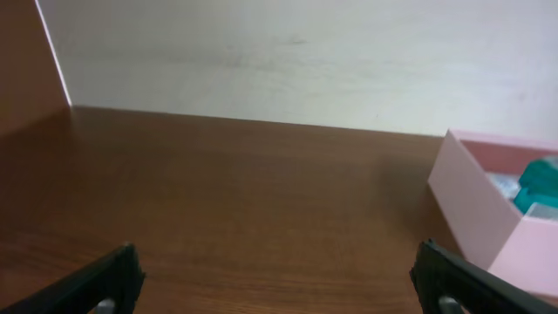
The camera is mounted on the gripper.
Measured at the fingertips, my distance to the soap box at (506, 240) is 10.6 inches.
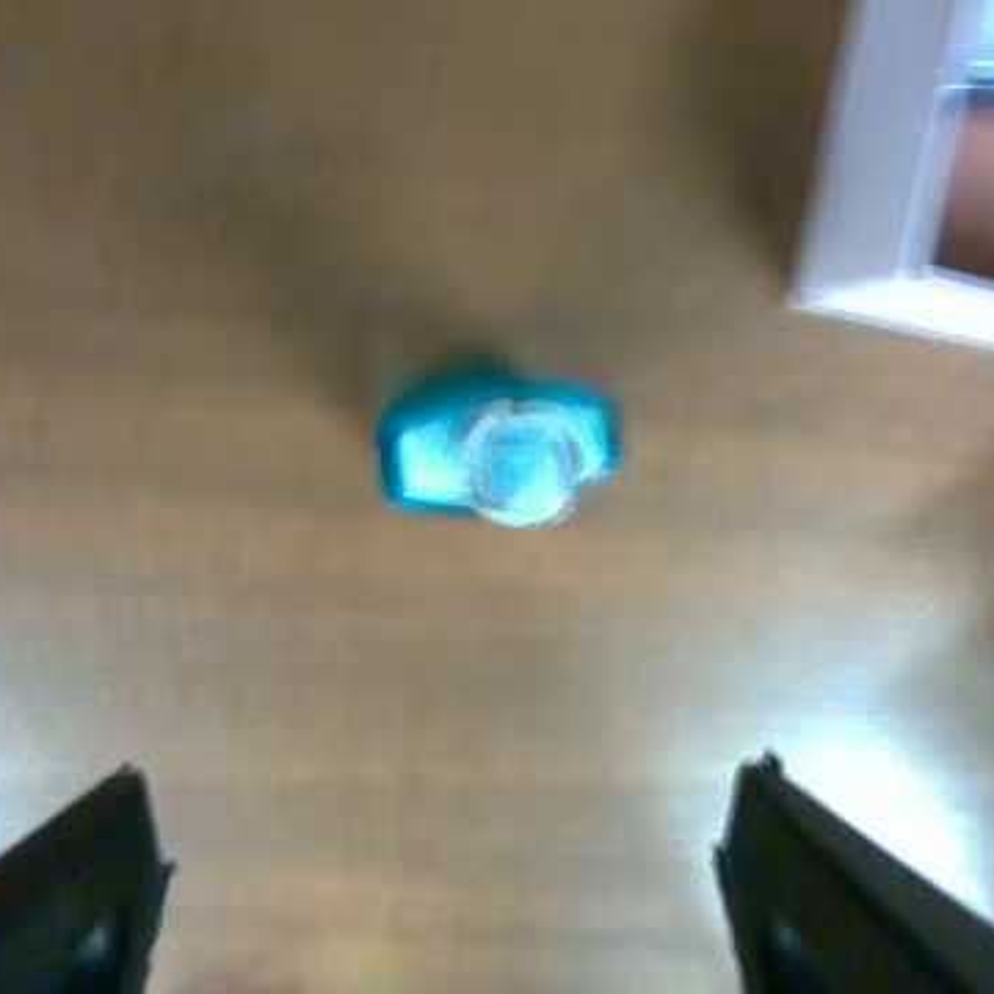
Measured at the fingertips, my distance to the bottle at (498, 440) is 5.5 inches.
